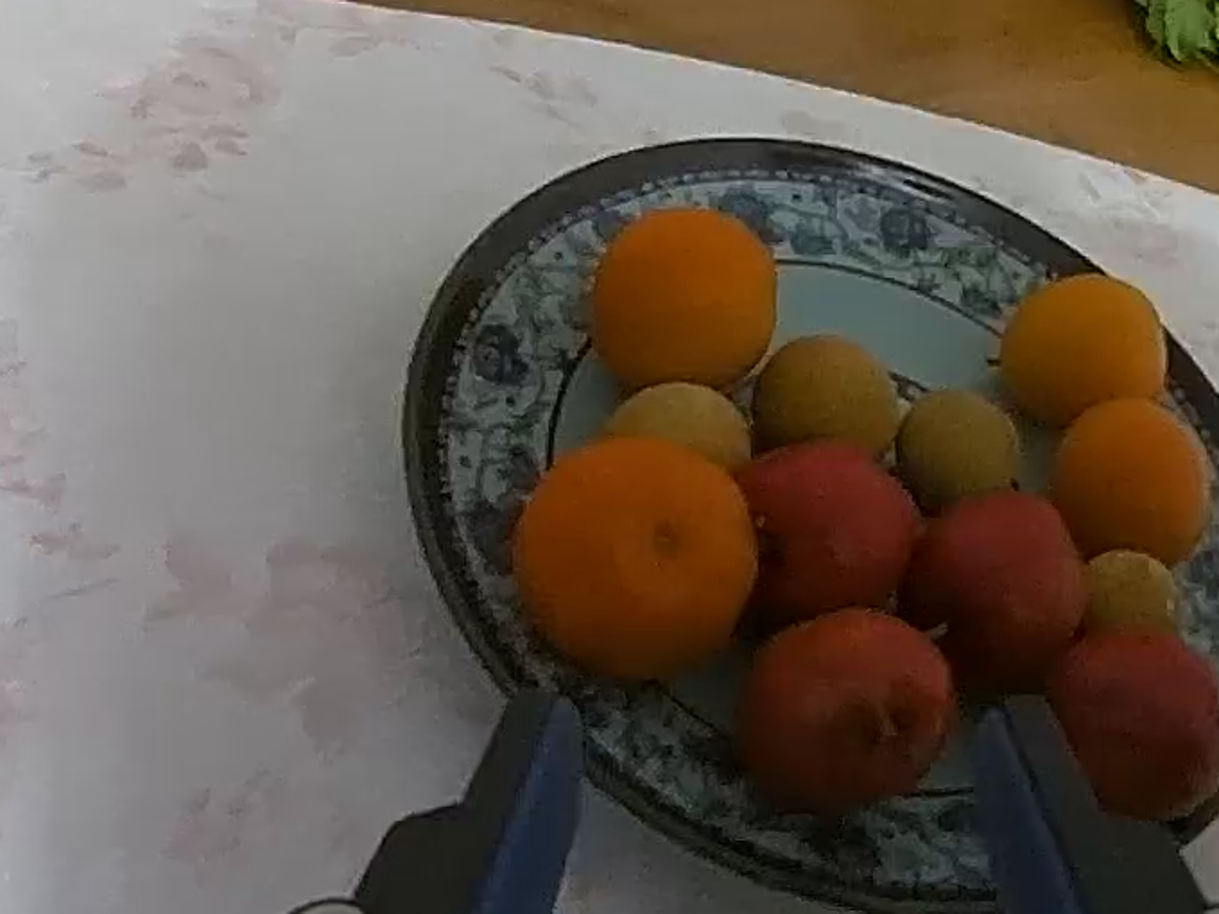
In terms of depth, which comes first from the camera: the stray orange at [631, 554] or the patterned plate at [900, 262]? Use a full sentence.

Of the stray orange at [631, 554] and the patterned plate at [900, 262], the lower depth value goes to the stray orange.

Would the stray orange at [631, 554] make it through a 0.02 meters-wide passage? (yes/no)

No.

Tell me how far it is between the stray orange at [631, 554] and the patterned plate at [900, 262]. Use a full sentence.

The stray orange at [631, 554] and the patterned plate at [900, 262] are 12.8 centimeters apart.

